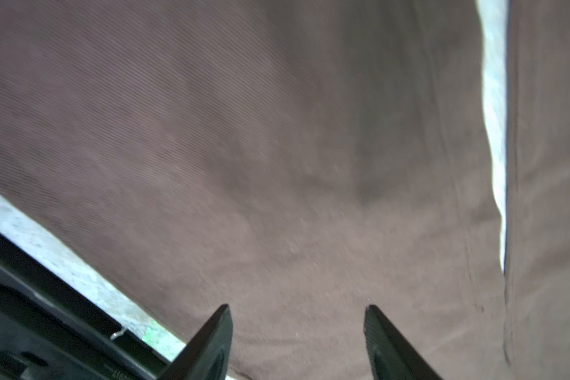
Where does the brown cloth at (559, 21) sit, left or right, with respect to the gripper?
right
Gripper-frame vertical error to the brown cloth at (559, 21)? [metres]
0.11 up
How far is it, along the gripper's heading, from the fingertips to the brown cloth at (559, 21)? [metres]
0.07
